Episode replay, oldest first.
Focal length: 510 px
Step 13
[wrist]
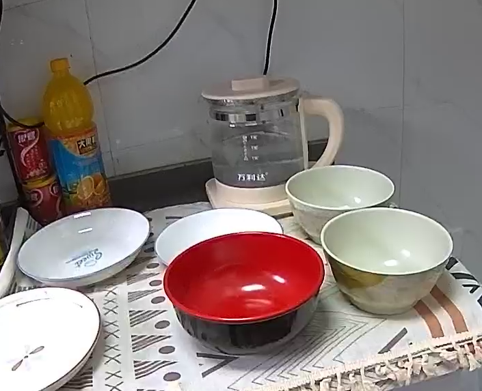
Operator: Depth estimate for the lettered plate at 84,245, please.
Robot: 75.7 centimetres
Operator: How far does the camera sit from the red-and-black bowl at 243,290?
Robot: 57.1 centimetres
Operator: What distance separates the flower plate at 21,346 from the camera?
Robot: 54.5 centimetres
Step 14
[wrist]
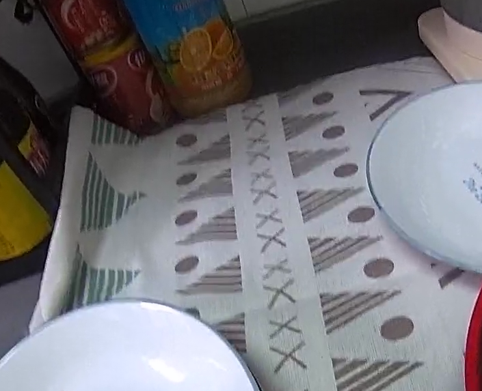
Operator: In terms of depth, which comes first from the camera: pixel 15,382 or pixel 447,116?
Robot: pixel 15,382
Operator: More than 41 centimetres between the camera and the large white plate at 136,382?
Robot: no
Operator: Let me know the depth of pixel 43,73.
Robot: 49.7 centimetres
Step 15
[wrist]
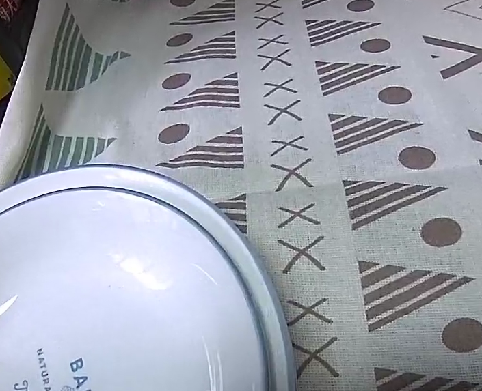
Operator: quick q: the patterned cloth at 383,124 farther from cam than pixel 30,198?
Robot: yes
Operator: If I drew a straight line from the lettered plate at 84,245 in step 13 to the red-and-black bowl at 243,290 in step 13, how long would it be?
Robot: 30.9 centimetres
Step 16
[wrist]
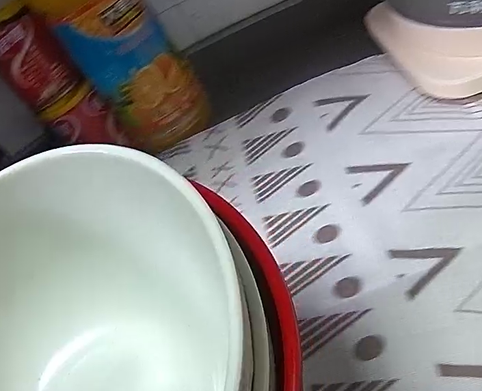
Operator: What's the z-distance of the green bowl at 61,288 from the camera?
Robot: 19.5 centimetres
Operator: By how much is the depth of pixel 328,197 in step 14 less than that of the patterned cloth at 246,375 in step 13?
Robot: 13.9 centimetres
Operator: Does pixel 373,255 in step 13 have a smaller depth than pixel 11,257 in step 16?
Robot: no
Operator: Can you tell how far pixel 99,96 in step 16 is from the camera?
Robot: 45.4 centimetres
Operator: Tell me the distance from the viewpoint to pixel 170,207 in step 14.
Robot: 39.4 centimetres
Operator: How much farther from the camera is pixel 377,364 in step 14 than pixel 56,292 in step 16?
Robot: 5.1 centimetres
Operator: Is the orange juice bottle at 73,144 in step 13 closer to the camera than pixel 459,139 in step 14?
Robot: no
